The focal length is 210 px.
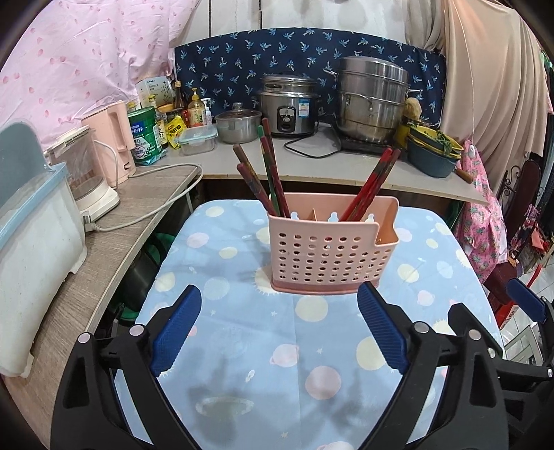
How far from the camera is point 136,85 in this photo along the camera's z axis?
658 mm

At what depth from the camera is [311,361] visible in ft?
0.783

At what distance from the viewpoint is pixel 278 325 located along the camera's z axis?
28.2cm

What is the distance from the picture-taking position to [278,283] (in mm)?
325

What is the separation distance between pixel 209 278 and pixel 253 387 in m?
0.197

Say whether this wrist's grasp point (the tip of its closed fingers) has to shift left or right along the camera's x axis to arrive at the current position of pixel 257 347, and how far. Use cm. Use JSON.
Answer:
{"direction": "left", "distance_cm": 2.8}

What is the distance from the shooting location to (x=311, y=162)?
2.062 ft

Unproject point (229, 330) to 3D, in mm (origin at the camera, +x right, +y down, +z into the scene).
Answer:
(-70, 153, 275)

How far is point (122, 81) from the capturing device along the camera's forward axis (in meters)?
0.535

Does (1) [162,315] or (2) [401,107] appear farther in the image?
(2) [401,107]

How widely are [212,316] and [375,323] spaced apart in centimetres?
26.9

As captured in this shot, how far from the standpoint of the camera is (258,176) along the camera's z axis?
1.866 ft

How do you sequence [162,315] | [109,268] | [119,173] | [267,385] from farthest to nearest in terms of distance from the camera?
[119,173], [109,268], [267,385], [162,315]

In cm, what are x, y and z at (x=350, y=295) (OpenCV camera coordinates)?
(11.9, 11.5, 31.8)

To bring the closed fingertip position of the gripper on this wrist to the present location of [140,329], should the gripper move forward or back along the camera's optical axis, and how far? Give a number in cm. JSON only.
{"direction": "back", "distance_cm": 6.6}

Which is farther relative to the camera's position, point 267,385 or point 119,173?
point 119,173

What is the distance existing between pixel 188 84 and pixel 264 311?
1.165 metres

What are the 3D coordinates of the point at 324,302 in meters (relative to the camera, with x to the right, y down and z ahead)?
(0.073, 0.121, 0.310)

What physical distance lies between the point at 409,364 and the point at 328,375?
22.3cm

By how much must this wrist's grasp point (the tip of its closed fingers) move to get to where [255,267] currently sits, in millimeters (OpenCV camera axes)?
(-39, 40, 239)

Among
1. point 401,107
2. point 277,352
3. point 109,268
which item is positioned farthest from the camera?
point 401,107

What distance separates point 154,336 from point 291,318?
25.3 cm

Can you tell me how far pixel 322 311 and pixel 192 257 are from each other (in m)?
0.256

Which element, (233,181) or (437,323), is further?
(233,181)

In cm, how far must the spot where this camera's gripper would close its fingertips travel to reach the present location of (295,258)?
15.3

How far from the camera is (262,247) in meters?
0.406

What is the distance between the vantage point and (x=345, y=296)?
1.040 feet
